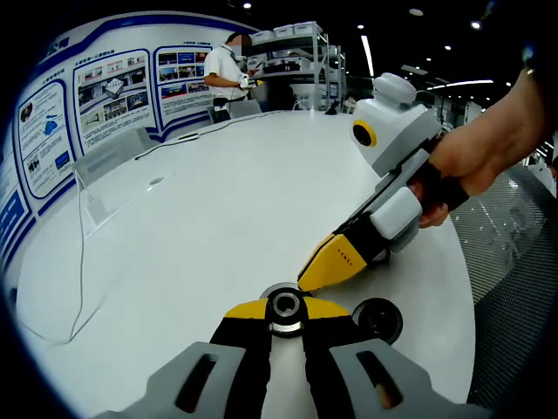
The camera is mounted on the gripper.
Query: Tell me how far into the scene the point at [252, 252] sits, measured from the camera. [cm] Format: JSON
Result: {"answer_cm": 18.8}
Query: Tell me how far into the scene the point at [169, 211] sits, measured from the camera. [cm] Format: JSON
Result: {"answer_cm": 25.9}
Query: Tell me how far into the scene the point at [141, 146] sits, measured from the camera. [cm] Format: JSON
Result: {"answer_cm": 73.3}
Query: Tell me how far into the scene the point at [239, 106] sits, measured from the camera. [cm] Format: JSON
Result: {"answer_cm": 135.9}
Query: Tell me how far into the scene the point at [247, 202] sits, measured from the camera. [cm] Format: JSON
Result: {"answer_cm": 26.8}
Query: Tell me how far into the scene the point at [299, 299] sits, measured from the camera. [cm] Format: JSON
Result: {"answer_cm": 11.9}
